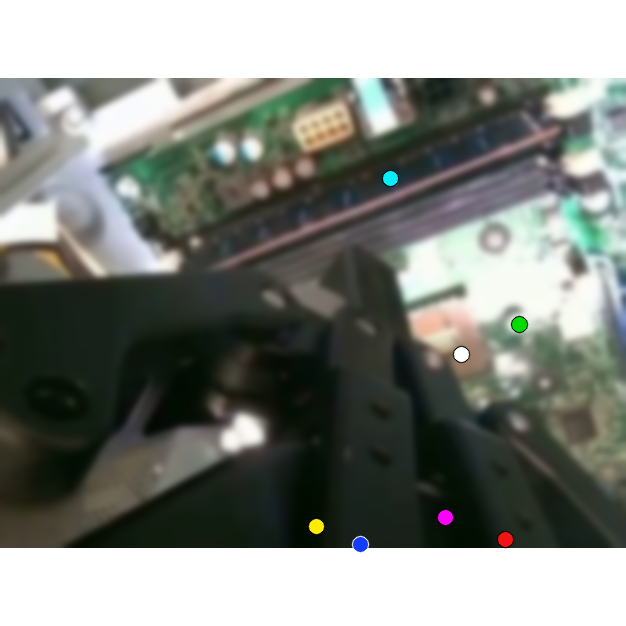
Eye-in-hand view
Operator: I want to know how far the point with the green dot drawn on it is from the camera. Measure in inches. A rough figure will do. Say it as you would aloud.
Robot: ten inches
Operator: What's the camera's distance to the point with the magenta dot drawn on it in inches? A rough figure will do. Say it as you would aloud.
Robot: three inches
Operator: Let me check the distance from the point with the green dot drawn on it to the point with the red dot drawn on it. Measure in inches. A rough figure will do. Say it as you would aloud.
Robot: seven inches
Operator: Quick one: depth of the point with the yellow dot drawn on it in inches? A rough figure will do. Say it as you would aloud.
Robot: three inches
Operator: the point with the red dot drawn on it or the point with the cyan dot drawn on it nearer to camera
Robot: the point with the red dot drawn on it
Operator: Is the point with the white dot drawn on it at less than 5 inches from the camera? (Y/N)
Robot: N
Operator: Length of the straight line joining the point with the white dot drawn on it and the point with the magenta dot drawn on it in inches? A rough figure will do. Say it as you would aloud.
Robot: seven inches
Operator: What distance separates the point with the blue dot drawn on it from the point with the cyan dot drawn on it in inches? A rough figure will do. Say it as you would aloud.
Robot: six inches
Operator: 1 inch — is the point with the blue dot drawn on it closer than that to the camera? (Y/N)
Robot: N
